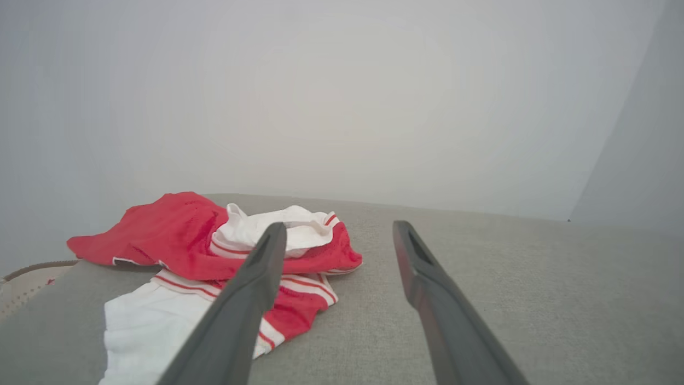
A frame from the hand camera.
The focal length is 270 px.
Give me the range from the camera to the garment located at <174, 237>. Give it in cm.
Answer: about 28.1 cm
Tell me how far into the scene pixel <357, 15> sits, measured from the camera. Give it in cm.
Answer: about 50.8 cm
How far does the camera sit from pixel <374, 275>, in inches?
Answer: about 12.0 in
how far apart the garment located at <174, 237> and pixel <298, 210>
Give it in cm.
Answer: about 13.1 cm
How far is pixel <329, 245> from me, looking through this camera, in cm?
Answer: about 27.4 cm
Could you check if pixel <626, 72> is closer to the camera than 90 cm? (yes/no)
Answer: yes
